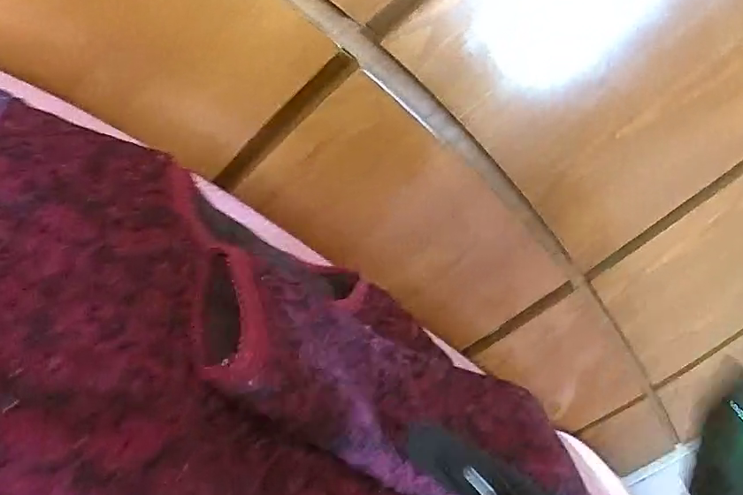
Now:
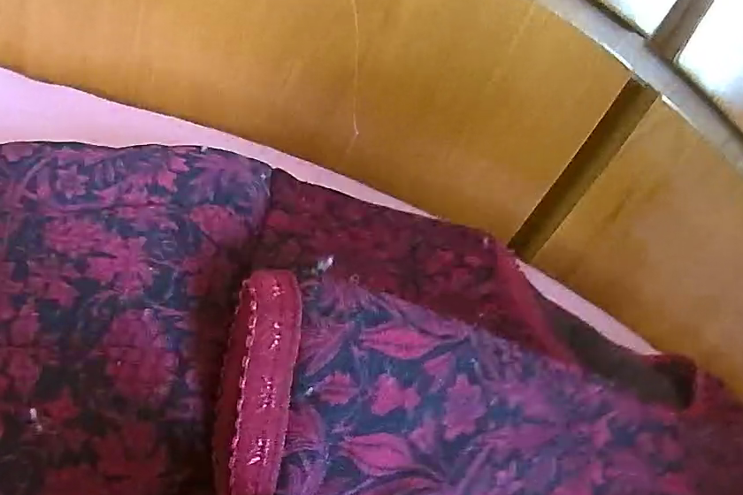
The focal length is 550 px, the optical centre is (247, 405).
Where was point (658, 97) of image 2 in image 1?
[359, 69]
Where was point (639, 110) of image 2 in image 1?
[342, 76]
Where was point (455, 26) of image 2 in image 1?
[197, 2]
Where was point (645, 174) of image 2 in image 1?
[345, 127]
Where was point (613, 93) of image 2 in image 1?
[321, 62]
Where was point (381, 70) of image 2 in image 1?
[134, 30]
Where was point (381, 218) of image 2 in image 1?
[96, 136]
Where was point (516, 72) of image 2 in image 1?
[241, 40]
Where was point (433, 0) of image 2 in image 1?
out of view
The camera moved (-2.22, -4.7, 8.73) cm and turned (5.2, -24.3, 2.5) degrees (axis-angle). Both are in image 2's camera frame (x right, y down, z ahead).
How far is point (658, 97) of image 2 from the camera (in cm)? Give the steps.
In image 1: (359, 69)
Lens distortion: too large to triangulate
Depth ≈ 20.5 cm
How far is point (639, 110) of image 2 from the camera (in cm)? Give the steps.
In image 1: (342, 76)
Lens distortion: too large to triangulate
Depth ≈ 21.7 cm
